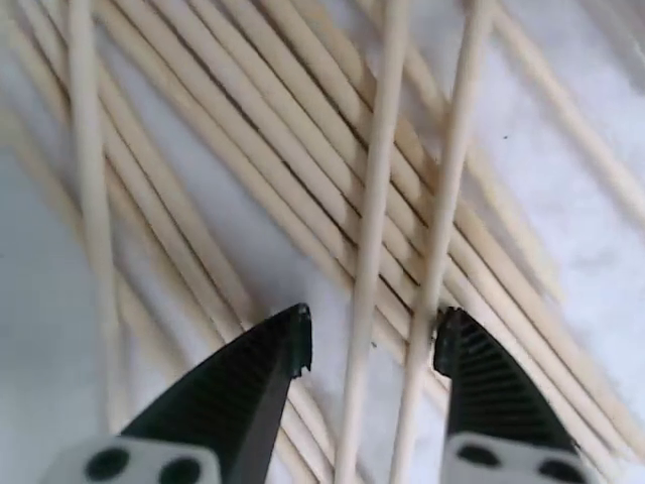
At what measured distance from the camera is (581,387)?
14.3cm

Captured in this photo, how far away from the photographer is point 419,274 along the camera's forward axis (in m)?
0.133

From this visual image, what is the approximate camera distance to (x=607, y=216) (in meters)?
0.133

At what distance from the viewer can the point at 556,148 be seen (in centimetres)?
12.7

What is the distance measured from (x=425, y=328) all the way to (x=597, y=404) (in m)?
0.064

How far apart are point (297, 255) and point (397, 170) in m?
0.037

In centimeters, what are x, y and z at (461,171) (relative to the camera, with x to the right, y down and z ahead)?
(4.0, -1.7, 12.6)

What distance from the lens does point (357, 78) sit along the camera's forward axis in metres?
0.119

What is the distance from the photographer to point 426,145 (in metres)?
0.125

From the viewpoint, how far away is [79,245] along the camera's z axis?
0.127 metres

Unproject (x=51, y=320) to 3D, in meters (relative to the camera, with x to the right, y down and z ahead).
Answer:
(-0.076, 0.024, 0.132)

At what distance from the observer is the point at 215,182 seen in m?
0.125

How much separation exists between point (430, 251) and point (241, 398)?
0.067 metres

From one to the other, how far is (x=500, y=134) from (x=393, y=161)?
3.0 centimetres

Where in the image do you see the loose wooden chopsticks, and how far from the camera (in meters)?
(302, 180), 0.126 meters
